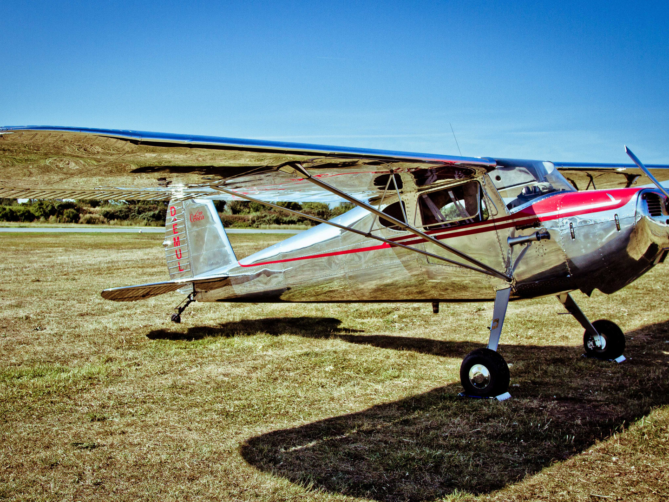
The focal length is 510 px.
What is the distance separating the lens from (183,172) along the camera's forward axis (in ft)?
14.3

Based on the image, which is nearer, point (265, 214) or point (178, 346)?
point (178, 346)

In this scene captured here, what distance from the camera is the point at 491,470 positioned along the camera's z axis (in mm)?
3505

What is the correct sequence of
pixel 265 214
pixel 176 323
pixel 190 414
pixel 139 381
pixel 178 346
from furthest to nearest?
pixel 265 214, pixel 176 323, pixel 178 346, pixel 139 381, pixel 190 414

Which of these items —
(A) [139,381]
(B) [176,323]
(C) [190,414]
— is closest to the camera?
(C) [190,414]

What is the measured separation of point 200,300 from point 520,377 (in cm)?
453

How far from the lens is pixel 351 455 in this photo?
148 inches

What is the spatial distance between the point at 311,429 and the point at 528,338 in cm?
436

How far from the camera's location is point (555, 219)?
5.00 m

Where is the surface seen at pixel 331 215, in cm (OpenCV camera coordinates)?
(-26, -252, 3622)

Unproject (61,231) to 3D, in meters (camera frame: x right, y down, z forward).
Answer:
(-16.01, -1.16, 29.55)

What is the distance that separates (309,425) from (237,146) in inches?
93.7

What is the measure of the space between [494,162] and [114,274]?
37.9 feet

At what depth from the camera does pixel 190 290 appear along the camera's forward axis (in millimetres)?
7510

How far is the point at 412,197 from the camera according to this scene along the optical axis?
18.4 ft

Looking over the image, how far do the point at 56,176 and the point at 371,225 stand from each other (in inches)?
129

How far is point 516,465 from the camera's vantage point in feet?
11.8

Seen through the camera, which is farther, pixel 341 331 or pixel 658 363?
pixel 341 331

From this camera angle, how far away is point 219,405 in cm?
481

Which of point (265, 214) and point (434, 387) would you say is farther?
point (265, 214)

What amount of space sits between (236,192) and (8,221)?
41217mm

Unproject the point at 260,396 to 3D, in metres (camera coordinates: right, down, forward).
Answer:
(-0.74, 1.44, 5.06)

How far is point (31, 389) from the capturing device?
5118 mm
